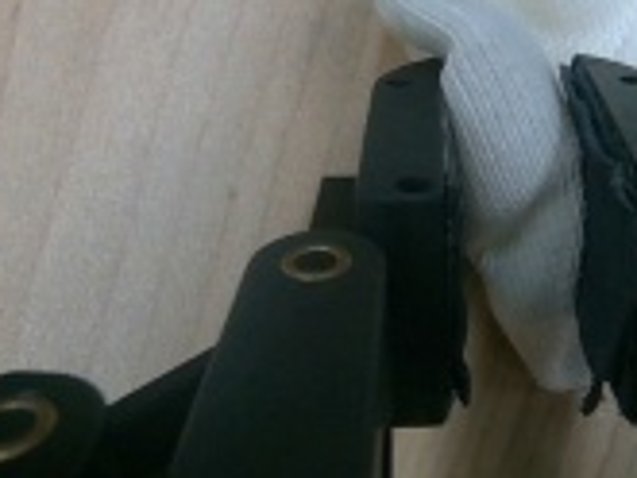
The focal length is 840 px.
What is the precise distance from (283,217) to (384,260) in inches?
1.45

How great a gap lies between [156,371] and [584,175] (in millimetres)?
59

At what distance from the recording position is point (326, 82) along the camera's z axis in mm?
116

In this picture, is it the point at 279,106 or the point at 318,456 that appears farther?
the point at 279,106

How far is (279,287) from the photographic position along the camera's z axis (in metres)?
0.07

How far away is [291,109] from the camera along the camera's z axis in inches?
4.56

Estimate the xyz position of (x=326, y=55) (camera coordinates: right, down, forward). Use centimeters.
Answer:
(0.1, -2.6, 11.7)

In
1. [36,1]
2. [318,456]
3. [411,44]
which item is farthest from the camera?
[36,1]

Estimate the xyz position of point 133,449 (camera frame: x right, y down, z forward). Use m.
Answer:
(-0.013, 0.016, 0.067)

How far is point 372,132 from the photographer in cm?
8.7

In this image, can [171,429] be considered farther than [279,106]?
No

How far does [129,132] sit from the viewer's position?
11.8 cm

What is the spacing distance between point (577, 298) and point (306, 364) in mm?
40

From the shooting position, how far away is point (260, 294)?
0.07 meters

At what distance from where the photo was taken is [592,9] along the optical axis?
10.1 centimetres

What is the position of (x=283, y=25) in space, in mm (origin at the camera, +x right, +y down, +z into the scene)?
(-5, -30, 119)

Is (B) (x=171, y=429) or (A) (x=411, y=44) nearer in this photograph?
(B) (x=171, y=429)

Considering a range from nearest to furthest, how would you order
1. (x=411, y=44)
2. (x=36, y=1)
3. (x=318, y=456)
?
(x=318, y=456)
(x=411, y=44)
(x=36, y=1)

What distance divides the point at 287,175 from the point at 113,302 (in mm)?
27

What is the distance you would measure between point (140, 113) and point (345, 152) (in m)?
0.03

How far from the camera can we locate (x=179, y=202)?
0.378 ft

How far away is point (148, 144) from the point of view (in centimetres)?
11.7

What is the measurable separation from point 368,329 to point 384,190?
17mm
